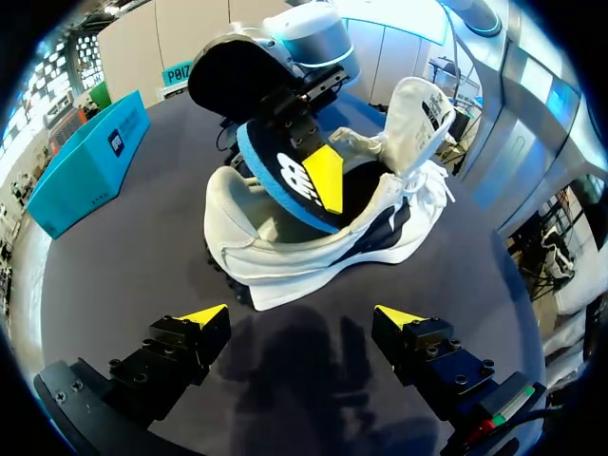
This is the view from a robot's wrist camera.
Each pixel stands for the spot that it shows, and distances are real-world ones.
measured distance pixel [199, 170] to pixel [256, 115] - 190 mm
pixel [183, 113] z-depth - 447 mm
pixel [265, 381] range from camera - 141 mm
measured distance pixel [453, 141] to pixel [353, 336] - 2432 mm
